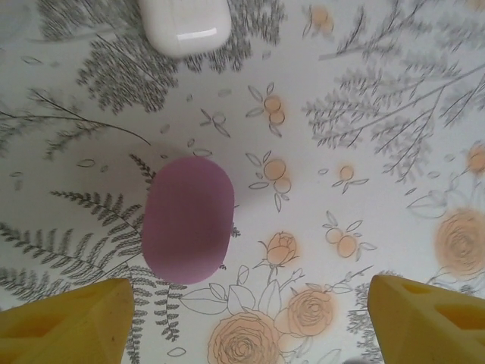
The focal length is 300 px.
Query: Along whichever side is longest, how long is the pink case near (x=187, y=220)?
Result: 2.3 in or so.
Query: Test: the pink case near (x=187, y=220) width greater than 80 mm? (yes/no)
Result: no
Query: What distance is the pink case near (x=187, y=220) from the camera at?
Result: Its depth is about 5.3 in.
